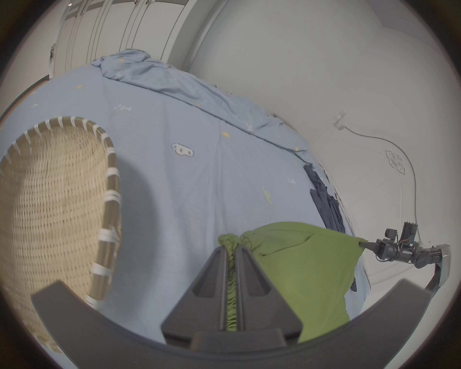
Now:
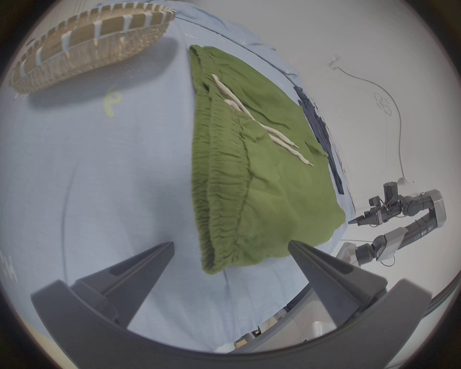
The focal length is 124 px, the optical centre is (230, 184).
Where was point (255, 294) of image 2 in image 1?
out of view
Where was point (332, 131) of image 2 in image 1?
[345, 201]
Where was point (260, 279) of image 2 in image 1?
out of view
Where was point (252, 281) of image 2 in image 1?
out of view
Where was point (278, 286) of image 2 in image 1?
out of view
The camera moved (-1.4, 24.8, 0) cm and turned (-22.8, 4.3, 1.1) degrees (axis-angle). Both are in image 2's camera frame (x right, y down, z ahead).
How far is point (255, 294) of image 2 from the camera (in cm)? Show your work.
In image 1: out of view, so can't triangulate
Depth: about 11.1 cm
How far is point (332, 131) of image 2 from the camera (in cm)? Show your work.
In image 1: (345, 201)
Lens distortion: too large to triangulate
Depth: about 80.4 cm
